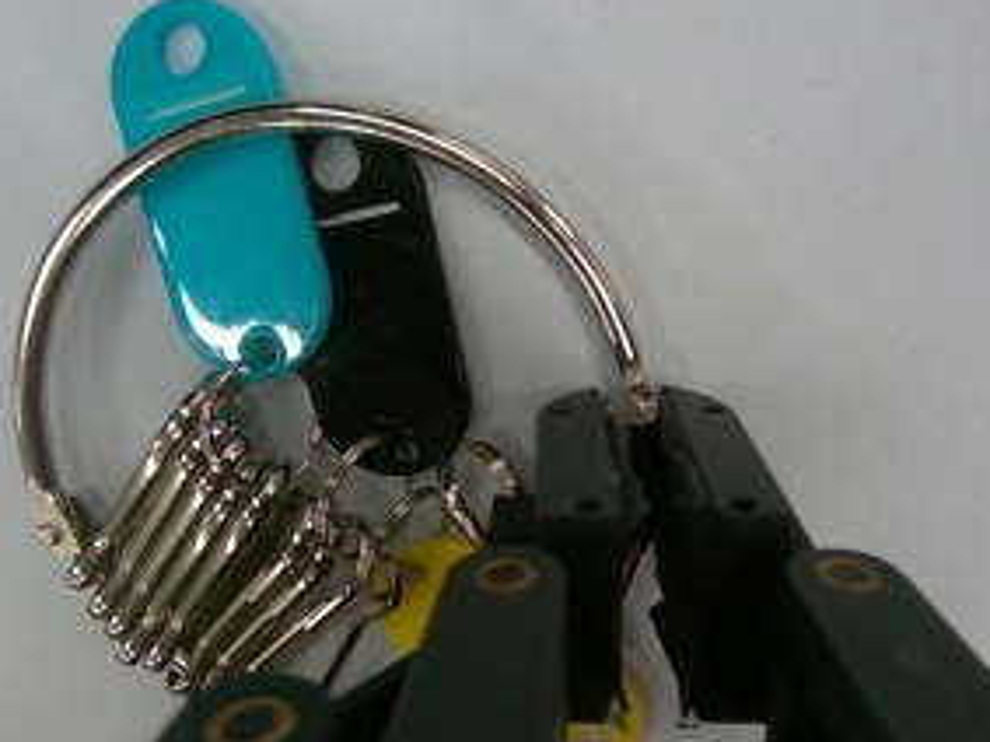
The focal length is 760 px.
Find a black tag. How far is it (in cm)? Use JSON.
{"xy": [383, 313], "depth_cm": 10.0}
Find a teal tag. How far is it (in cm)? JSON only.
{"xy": [218, 215], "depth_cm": 9.6}
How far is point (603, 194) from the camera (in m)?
0.10
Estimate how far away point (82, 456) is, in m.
0.11
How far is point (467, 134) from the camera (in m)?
0.10
